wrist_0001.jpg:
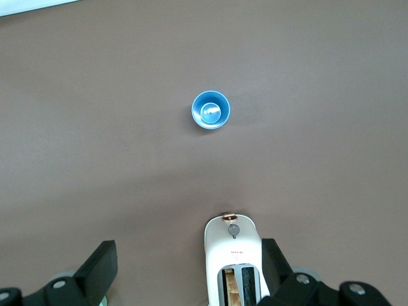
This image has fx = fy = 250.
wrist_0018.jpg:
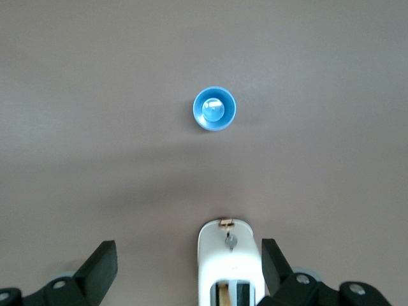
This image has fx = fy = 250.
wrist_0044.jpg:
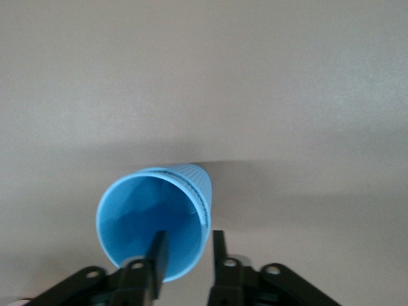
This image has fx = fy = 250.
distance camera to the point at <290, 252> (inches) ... 11.4
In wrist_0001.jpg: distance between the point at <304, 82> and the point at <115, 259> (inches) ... 24.1
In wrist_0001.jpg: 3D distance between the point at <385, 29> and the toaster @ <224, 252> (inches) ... 25.7
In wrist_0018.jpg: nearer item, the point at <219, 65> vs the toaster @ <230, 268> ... toaster @ <230, 268>
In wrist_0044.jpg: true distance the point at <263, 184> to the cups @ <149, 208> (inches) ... 5.1
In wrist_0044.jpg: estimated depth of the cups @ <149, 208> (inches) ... 9.9
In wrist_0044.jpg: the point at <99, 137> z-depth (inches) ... 12.2
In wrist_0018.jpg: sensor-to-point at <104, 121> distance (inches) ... 22.9
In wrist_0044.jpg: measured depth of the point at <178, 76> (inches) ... 11.1
